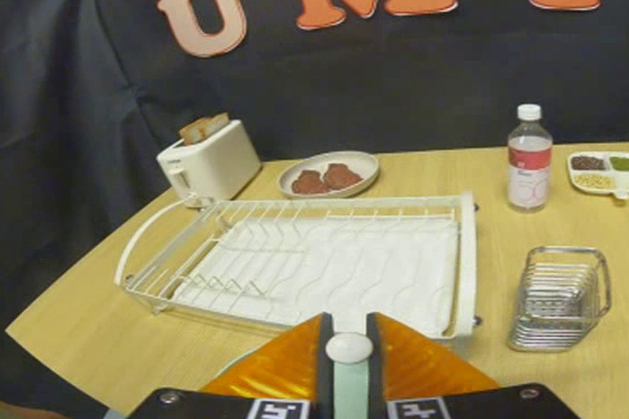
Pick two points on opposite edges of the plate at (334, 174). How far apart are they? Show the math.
Actual span ≈ 19.6 cm
Edges: (279, 179), (378, 171)
Apparent span = √((378 - 279)² + (179 - 171)²) = 99 px
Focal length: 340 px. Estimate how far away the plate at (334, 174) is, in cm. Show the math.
Distance from the camera = focal length × actual span / apparent span = 340 × 19.6 / 99 = 67.3 cm
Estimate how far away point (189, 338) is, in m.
0.376
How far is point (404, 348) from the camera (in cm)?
10.7
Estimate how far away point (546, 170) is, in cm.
39.3
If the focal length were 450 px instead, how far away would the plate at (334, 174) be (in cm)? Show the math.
Distance from the camera = focal length × actual span / apparent span = 450 × 19.6 / 99 = 89.1 cm
